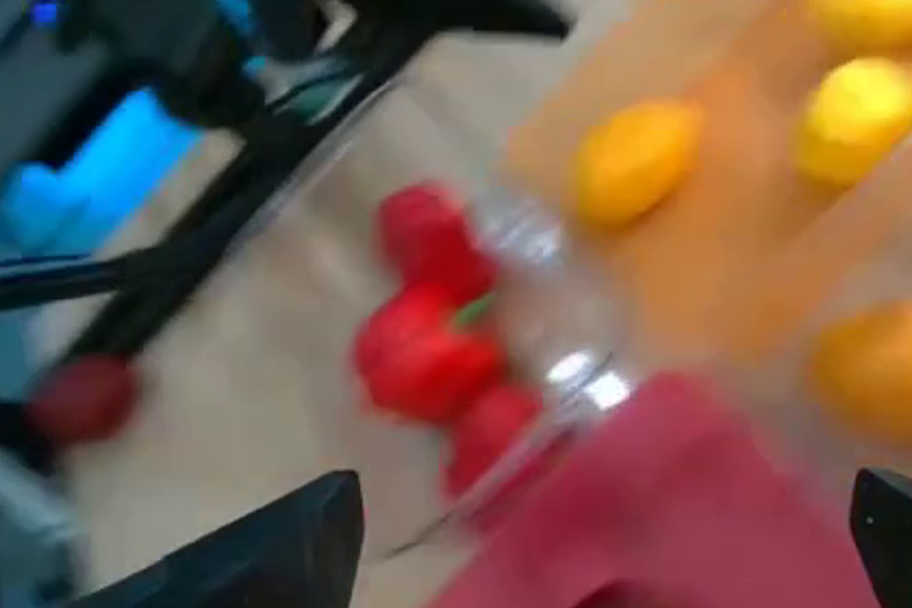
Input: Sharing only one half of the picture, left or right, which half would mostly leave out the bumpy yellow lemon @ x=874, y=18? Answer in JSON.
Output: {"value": "left"}
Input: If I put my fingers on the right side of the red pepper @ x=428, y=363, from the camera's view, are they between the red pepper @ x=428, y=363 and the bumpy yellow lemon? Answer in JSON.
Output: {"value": "yes"}
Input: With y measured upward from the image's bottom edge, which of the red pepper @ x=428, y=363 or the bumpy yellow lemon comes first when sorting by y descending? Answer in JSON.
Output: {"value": "the bumpy yellow lemon"}
